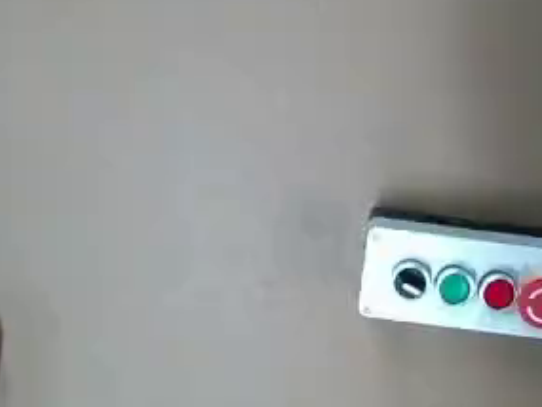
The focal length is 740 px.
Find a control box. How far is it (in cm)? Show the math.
Location: (455, 274)
Edge pixels: (469, 329), (481, 227)
Size in pixels = √((481 − 469)² + (329 − 227)²) = 103 px
Real size ≈ 7.9 cm
Distance from the camera = focal length × real size ÷ size in pixels = 740 × 7.9 ÷ 103 = 56.8 cm
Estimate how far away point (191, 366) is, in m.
0.643
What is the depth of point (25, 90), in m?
0.593
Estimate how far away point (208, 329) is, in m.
0.637
